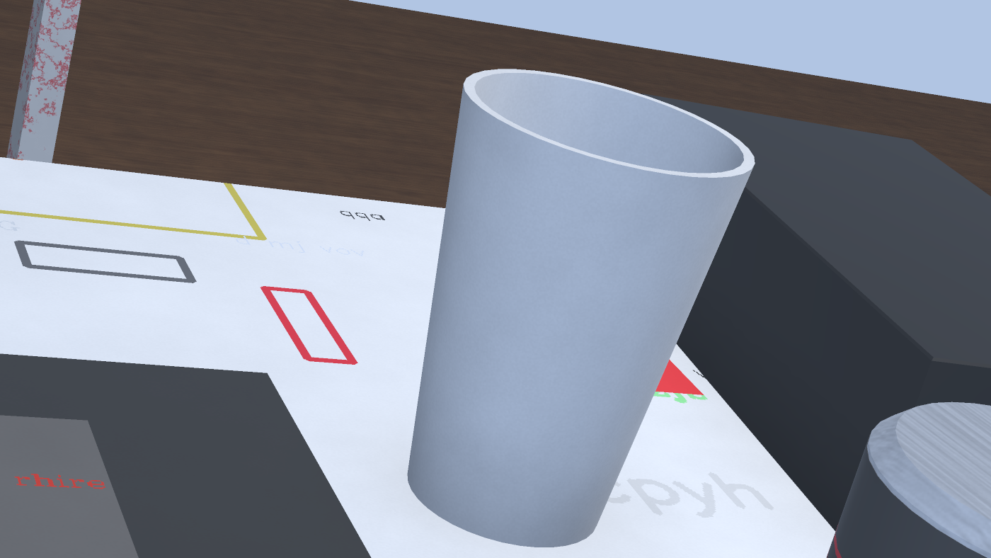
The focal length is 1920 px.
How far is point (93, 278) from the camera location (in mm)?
622

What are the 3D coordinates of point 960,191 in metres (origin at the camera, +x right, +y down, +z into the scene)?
(0.179, -0.034, 0.739)

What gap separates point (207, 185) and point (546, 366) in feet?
0.89

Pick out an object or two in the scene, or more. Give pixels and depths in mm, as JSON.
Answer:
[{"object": "cup", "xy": [560, 295], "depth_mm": 491}]

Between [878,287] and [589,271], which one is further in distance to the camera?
[878,287]

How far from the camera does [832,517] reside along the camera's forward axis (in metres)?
0.59

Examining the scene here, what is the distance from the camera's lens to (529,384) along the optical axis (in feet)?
1.65

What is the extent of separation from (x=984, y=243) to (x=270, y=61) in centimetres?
381.1

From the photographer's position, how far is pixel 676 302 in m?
0.50

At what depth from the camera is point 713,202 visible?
49.1cm

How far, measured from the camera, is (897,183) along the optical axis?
72.6cm

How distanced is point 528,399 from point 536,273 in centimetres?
3.6

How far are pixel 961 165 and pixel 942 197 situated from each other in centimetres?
459.7

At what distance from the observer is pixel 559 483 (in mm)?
517

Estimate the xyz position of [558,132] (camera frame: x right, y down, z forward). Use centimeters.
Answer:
(1.8, -4.2, 54.8)

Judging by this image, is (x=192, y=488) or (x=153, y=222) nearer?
(x=192, y=488)

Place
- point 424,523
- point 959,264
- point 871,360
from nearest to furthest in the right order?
point 424,523 < point 871,360 < point 959,264

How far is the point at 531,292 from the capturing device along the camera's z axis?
0.49 meters
